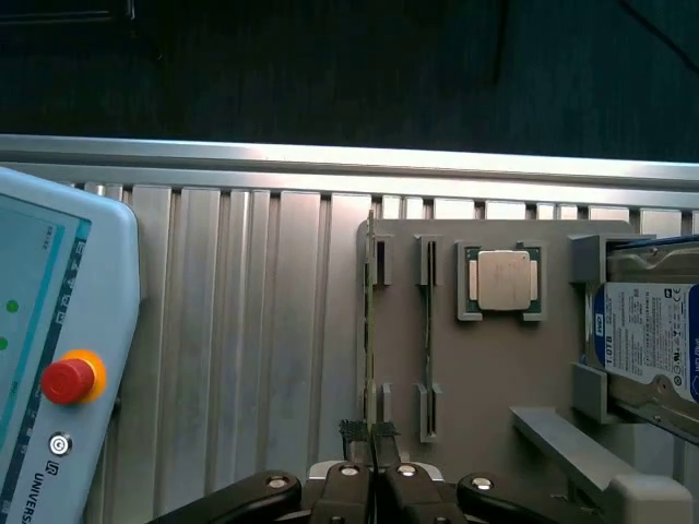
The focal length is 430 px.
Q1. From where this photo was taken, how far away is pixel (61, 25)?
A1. Approximately 1175 mm

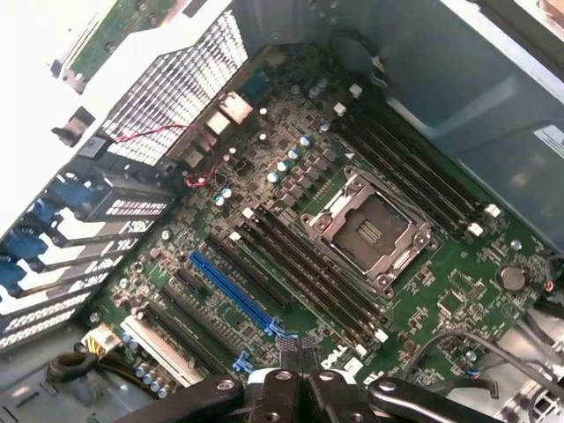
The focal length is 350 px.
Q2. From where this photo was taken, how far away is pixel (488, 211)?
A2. Approximately 278 mm

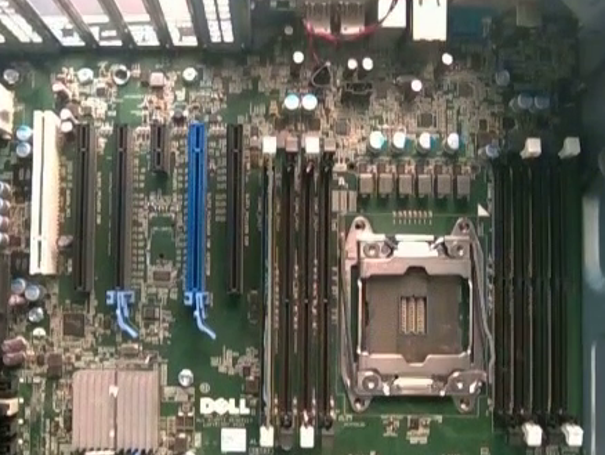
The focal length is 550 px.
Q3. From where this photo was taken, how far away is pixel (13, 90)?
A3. Approximately 295 mm

